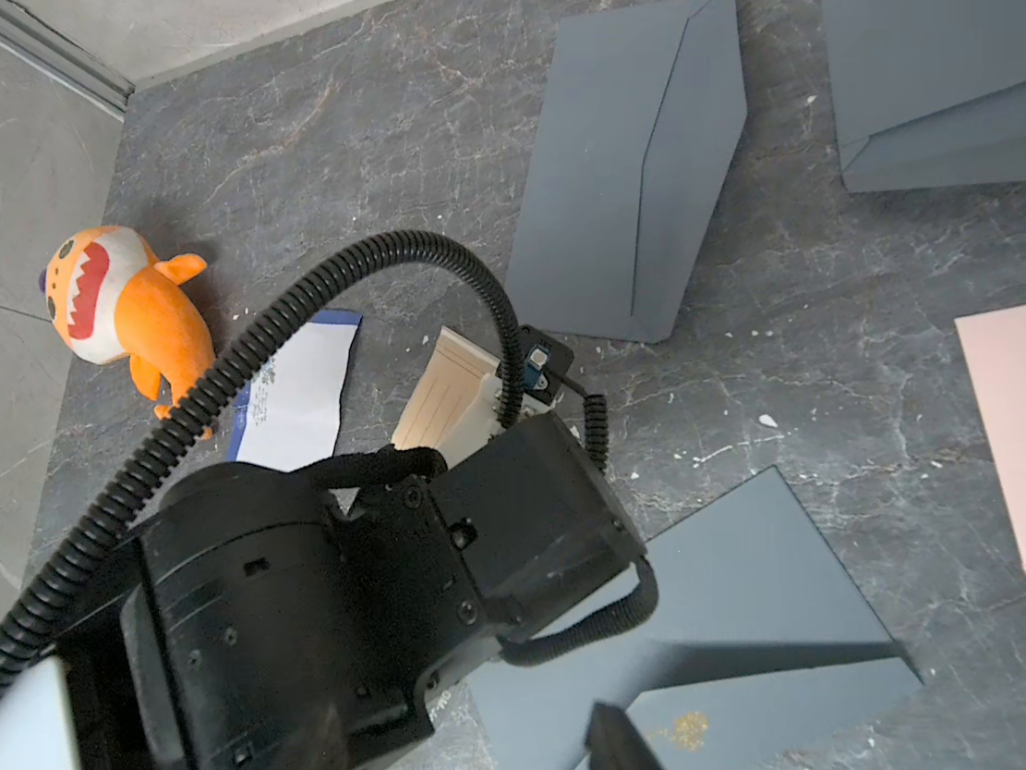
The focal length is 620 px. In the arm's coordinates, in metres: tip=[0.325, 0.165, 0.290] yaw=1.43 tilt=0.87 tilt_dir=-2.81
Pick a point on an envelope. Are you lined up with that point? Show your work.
Envelope: pixel (760, 663)
Where the gripper would land, going straight down: (723, 623)
Offset right in the picture ≈ 0.016 m
Offset up in the picture ≈ -0.017 m
Picture right, in the arm's axes = (cos(yaw), sin(yaw)) = (cos(1.43), sin(1.43)) = (0.140, 0.990)
Picture up, in the arm's axes = (-sin(yaw), cos(yaw)) = (-0.990, 0.140)
Move = offset right * picture right + offset up * picture up = 0.016 * (0.140, 0.990) + (-0.017) * (-0.990, 0.140) = (0.019, 0.013) m
Goal = tip + move = (0.325, 0.165) + (0.019, 0.013) = (0.344, 0.178) m
Length of the move = sqrt(0.019^2 + 0.013^2) = 0.023 m
Lined up (within 0.02 m)? 0.023 >= 0.02, so no
